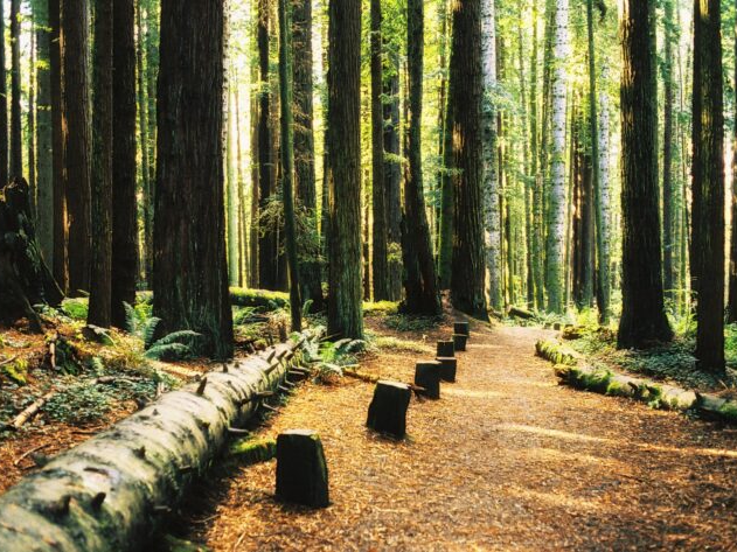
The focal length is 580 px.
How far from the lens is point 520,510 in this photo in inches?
178

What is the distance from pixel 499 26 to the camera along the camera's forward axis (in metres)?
25.0

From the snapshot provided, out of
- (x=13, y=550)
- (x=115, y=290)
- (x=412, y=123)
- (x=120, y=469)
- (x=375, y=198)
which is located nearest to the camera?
(x=13, y=550)

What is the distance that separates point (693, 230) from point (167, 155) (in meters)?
11.8

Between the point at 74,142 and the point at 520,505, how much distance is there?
10.6 meters

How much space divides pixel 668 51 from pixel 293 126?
55.7 ft

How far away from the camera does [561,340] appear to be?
44.2 ft

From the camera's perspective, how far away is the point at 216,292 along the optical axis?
7957 millimetres

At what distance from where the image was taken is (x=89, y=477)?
2.81 m

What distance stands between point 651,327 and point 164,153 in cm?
871

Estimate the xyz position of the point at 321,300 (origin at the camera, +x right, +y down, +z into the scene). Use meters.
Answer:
(-1.22, 0.64, 15.20)

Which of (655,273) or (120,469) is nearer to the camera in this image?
(120,469)

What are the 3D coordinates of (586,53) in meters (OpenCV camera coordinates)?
(7.27, -7.43, 19.57)

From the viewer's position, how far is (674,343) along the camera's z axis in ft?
34.1

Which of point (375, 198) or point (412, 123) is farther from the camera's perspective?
point (375, 198)

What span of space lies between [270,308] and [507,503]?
11.3 m

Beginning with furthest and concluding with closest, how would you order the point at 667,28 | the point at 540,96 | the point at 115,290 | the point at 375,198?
the point at 540,96, the point at 667,28, the point at 375,198, the point at 115,290

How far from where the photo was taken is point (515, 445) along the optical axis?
6214mm

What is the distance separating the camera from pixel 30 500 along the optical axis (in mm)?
2439

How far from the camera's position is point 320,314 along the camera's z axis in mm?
14415

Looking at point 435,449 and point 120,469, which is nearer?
point 120,469

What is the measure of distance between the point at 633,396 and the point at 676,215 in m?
31.3

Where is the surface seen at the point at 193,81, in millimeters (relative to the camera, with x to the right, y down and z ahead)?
(-2333, -2596, 7710)
